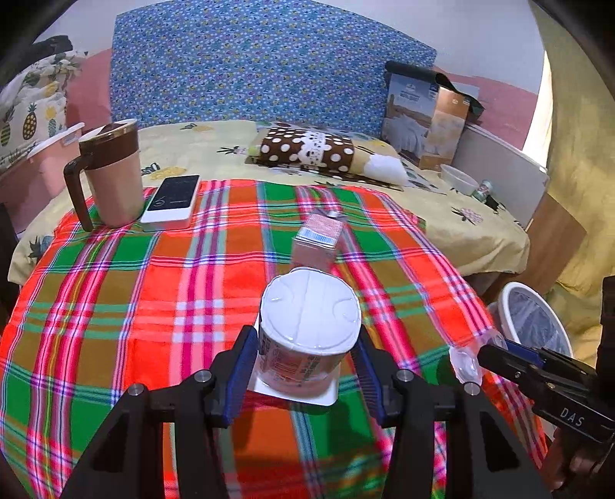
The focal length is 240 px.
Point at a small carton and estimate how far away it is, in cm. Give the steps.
Pixel: (317, 240)
Edge pixels: (296, 236), (338, 246)
Apparent span = sqrt((338 - 296)^2 + (246 - 236)^2) = 43 px
True span ≈ 3.5 cm
Depth = focal length * true span / apparent span = 240 * 3.5 / 43 = 19.5 cm
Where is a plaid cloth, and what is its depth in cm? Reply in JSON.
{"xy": [116, 309], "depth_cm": 16.1}
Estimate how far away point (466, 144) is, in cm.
100.4
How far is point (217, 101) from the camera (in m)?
0.95
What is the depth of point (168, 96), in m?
0.83
